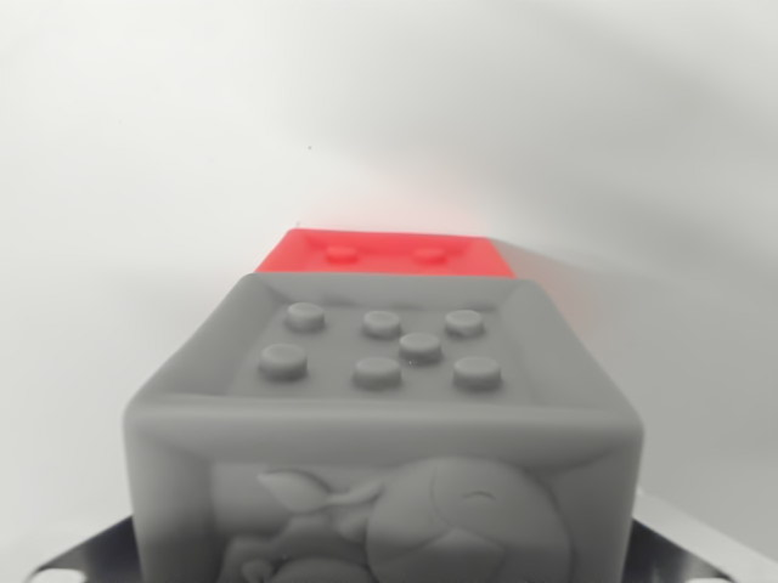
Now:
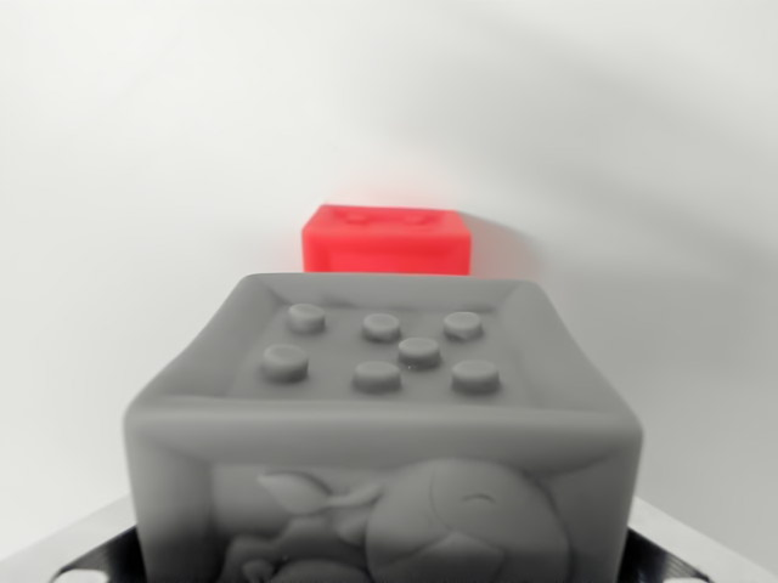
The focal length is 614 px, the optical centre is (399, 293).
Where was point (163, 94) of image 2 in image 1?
[49, 65]
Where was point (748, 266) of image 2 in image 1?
out of view
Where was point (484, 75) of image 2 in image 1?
[534, 37]
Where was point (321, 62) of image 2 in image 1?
[286, 16]
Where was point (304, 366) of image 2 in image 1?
moved
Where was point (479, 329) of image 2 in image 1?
moved
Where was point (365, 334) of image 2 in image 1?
moved
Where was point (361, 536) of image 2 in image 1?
moved
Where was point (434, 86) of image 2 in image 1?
[458, 54]
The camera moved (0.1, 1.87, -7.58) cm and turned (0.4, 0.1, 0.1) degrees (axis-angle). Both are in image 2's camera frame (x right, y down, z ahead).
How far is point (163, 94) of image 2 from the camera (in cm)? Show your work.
Same point in image 1: (49, 65)
Lens distortion: small
Corrected for the turn = (49, 65) rotated by (-0.4, -0.1, -0.1) degrees = (48, 70)
Parallax in x = 48 - 163 = -115 px
Pixels from centre = 48 - 399 = -351 px
Depth = (focal length * move right - pixels from centre * move ahead) / parallax = (614 * 0.1 - (-351) * (-7.58)) / (-115) = (61.4 - 2660.58) / (-115) = -2599.18 / (-115) = 22.6 cm
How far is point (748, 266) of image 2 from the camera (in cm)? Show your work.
Same point in image 1: out of view, so can't triangulate
Estimated depth ≈ 24.5 cm
